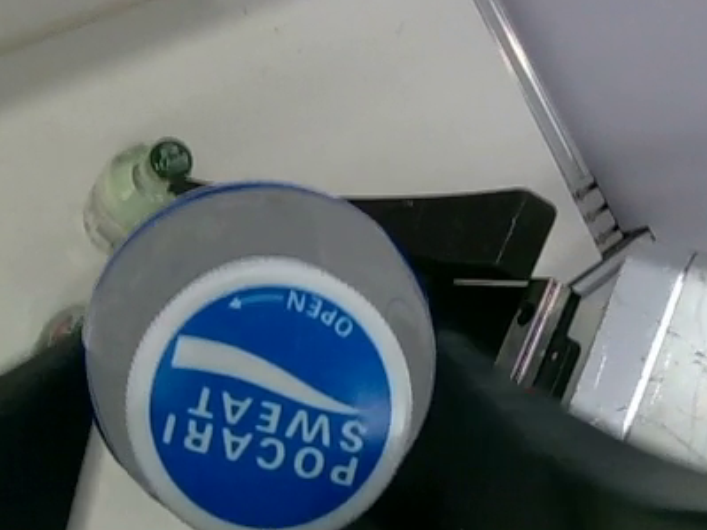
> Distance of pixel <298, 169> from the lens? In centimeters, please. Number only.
65.6
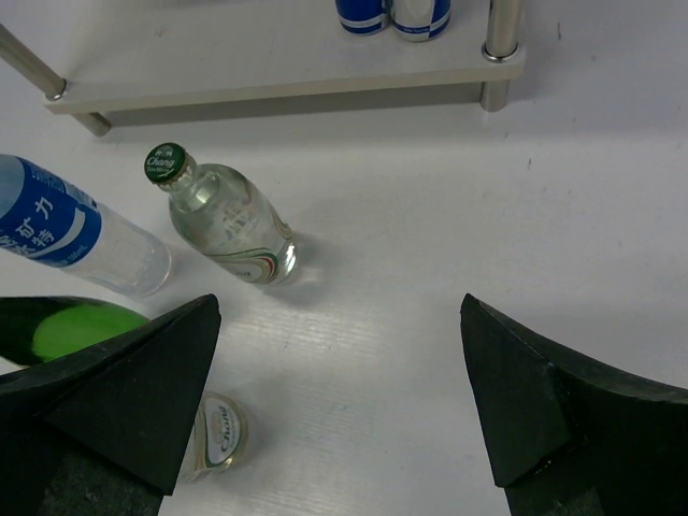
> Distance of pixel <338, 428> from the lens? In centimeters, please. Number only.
33.5
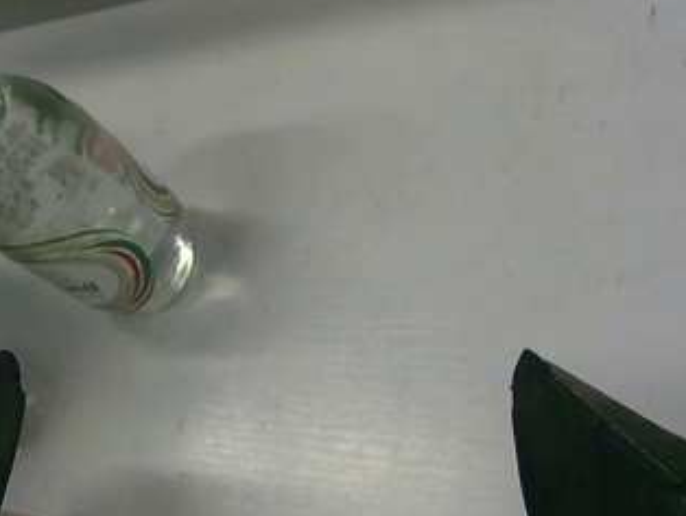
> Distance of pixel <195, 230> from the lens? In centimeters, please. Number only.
41.2
